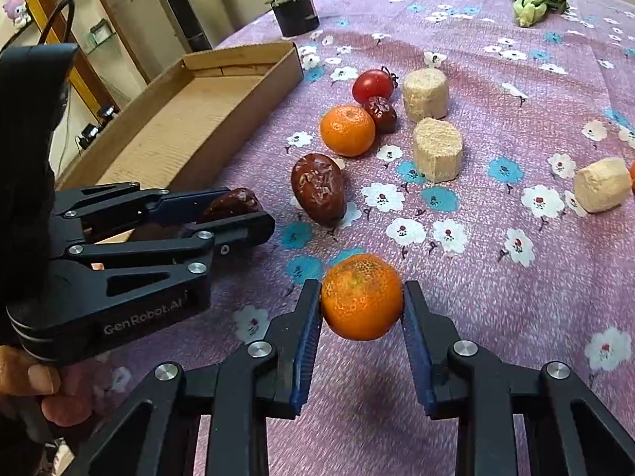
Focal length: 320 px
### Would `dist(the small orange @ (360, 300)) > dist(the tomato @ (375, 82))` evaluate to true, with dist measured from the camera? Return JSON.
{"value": "no"}

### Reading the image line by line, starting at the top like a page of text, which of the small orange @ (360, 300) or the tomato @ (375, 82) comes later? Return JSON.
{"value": "the small orange"}

